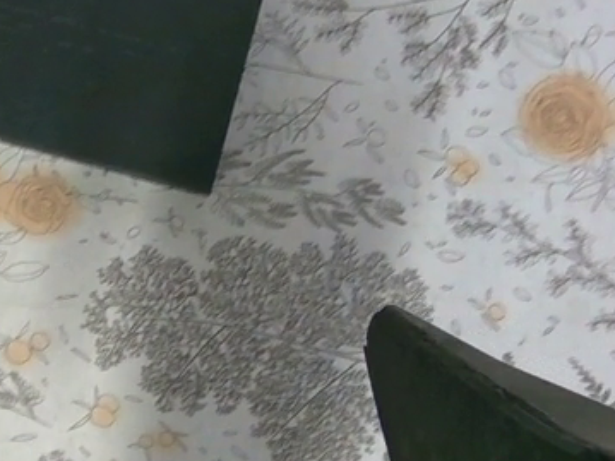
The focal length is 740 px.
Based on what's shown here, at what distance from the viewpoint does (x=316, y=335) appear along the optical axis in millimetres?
339

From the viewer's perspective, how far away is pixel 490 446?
0.329 ft

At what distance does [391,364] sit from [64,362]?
21.9cm

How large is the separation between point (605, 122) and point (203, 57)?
0.608ft

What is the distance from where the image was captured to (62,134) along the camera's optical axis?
0.297 m

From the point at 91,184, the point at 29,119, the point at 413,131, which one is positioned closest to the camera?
the point at 29,119

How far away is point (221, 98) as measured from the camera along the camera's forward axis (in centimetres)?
30.9

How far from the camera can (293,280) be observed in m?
0.338

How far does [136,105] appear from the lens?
30.3 cm

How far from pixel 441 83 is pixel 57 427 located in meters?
0.232

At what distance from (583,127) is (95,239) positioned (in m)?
0.226

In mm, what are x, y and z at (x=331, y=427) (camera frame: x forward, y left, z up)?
(339, -9, -88)

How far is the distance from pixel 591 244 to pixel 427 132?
8.9 cm

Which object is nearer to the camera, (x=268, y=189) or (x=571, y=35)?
(x=268, y=189)

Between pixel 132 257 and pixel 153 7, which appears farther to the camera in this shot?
pixel 132 257

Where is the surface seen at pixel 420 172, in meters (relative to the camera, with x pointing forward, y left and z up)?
(0.349, -0.048, 0.026)

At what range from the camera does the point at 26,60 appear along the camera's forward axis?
0.969 feet

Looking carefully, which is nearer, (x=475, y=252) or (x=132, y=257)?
(x=132, y=257)

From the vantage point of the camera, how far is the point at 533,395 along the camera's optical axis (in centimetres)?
10.3

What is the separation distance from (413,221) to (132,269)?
12.8 centimetres

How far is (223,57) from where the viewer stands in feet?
1.015

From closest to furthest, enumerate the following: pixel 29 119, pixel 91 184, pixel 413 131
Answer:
pixel 29 119 < pixel 91 184 < pixel 413 131

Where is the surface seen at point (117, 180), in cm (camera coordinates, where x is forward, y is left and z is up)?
(32.5, 8.6, 2.2)
